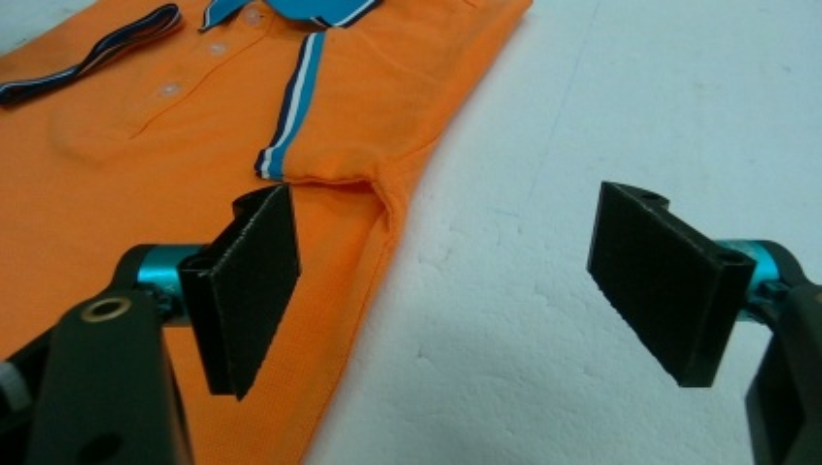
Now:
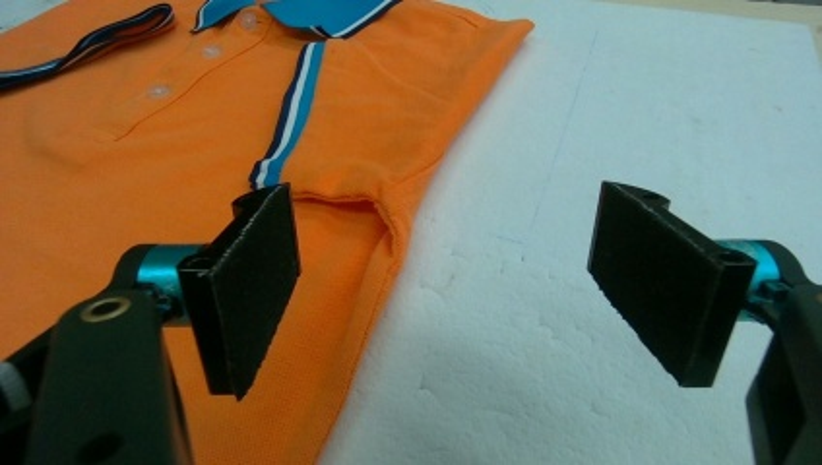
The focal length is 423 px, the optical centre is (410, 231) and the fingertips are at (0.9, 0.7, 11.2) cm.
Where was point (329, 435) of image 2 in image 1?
[330, 400]
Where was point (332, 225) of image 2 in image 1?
[333, 206]
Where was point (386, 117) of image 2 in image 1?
[384, 100]
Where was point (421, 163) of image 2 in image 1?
[418, 143]
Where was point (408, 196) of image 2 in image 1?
[404, 175]
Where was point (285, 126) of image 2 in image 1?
[288, 115]
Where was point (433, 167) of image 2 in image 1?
[430, 146]
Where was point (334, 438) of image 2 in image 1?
[335, 404]
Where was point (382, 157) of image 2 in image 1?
[380, 139]
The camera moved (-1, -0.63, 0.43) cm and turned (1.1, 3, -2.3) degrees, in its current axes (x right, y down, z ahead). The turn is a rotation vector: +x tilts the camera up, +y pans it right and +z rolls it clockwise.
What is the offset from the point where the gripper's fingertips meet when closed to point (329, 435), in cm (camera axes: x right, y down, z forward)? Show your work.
In image 1: (330, 400)
Lens distortion: small
Without the rotation = (330, 400) rotated by (-1.1, -3, 2.3) degrees = (299, 408)
Shift in x = 299 - 329 = -30 px
Pixels from centre = 299 - 410 = -111 px
Depth = (focal length * move right - pixels from centre * move ahead) / shift = (423 * (-1) - (-111) * 0.43) / (-30) = (-423 - (-47.73)) / (-30) = -375.27 / (-30) = 12.5 cm
Right of the camera = (x - centre x) * depth / focal length = (329 - 410) * 12.5 / 423 = -2.4 cm
Down from the camera = (y - centre y) * depth / focal length = (435 - 231) * 12.5 / 423 = 6.0 cm
From the fingertips = (right, down, depth) - fingertips = (-2.4, 6.0, 12.5) - (0.9, 0.7, 11.2) = (-3.3, 5.3, 1.3) cm
Between the fingers? no
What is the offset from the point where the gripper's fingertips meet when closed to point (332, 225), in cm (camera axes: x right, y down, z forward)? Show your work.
In image 1: (333, 206)
Lens distortion: small
Without the rotation = (333, 206) rotated by (-1.1, -3, 2.3) degrees = (311, 210)
Shift in x = 311 - 332 = -21 px
Pixels from centre = 311 - 410 = -99 px
Depth = (focal length * move right - pixels from centre * move ahead) / shift = (423 * (-1) - (-99) * 0.43) / (-21) = (-423 - (-42.57)) / (-21) = -380.43 / (-21) = 18.1 cm
Right of the camera = (x - centre x) * depth / focal length = (332 - 410) * 18.1 / 423 = -3.3 cm
Down from the camera = (y - centre y) * depth / focal length = (225 - 231) * 18.1 / 423 = -0.3 cm
From the fingertips = (right, down, depth) - fingertips = (-3.3, -0.3, 18.1) - (0.9, 0.7, 11.2) = (-4.2, -1.0, 6.9) cm
Between the fingers? no
